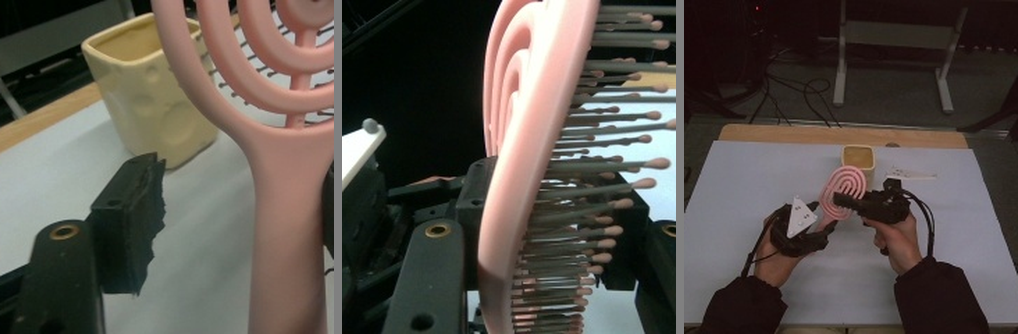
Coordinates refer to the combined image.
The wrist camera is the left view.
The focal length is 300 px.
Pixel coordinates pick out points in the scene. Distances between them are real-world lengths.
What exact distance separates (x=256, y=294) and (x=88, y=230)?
6.2 cm

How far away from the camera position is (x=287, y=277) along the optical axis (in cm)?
9.0

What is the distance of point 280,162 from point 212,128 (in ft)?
0.668

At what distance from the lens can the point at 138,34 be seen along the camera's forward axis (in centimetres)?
27.9

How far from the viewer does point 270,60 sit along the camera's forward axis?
0.245 feet

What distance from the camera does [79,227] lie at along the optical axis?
2.90 inches

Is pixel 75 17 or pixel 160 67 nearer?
pixel 160 67

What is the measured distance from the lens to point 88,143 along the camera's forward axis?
0.347m

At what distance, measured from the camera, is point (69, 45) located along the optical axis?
1.631m

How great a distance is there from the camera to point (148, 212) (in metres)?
0.088

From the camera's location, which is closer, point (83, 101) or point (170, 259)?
point (170, 259)

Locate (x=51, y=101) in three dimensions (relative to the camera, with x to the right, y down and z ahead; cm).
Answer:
(-62.9, -36.8, 177.8)

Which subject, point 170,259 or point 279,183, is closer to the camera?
point 279,183

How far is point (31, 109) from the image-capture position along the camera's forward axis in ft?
5.748

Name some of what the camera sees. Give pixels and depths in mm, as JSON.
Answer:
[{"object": "handle", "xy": [288, 244], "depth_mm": 89}]

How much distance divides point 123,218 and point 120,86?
6.82 inches

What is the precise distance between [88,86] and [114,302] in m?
0.366

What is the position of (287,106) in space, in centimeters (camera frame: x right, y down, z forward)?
(3.2, -1.6, 7.7)
